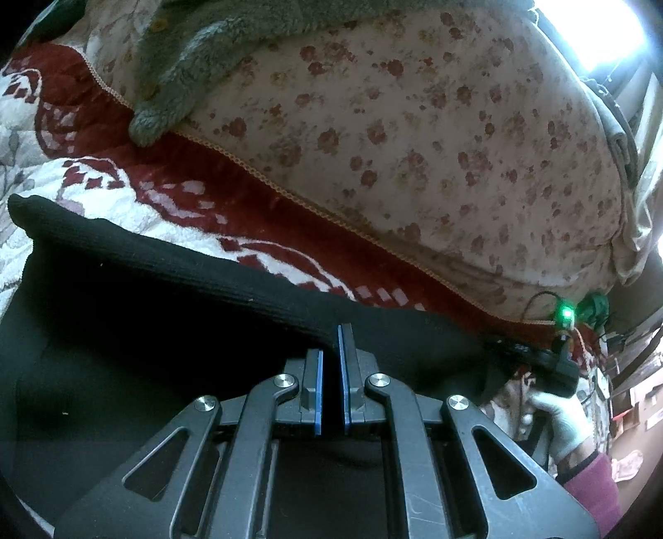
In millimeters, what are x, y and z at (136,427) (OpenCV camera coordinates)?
(-104, 85, 89)

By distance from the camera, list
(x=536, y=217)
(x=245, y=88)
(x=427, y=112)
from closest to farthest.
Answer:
(x=245, y=88)
(x=427, y=112)
(x=536, y=217)

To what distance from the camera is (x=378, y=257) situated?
0.323 meters

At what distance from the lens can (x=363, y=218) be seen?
1.053 ft

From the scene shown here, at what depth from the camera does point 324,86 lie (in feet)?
0.833

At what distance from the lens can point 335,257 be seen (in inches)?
11.16

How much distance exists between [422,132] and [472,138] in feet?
0.293

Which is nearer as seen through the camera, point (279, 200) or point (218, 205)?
point (218, 205)

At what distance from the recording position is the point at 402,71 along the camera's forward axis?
25.3 cm

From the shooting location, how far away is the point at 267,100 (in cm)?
25.2

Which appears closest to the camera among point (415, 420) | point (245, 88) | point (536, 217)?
point (415, 420)

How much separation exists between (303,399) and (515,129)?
0.463m

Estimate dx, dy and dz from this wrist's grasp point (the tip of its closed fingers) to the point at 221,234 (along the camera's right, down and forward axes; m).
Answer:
(-0.099, -0.069, 0.090)

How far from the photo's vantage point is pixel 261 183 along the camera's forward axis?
291 millimetres

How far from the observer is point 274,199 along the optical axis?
29.2 cm

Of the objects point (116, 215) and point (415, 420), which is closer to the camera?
point (415, 420)

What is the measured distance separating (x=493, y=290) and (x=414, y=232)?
0.201m

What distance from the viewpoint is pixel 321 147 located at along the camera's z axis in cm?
28.1

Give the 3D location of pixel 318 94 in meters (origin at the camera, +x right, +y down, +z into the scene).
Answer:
(-0.012, -0.216, 0.257)

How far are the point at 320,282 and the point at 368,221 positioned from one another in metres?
0.123

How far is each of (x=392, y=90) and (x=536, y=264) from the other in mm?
404

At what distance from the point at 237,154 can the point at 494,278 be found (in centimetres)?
43.5

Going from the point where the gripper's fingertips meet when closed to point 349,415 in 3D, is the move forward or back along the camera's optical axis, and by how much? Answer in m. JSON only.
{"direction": "back", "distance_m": 0.063}

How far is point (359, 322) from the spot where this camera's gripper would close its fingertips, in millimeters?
31

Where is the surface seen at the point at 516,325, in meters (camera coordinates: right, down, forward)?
(0.394, 0.113, 0.417)

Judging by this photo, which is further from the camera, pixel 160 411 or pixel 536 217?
pixel 536 217

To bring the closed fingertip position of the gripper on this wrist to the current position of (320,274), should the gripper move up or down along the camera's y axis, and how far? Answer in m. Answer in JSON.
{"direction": "up", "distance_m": 0.032}
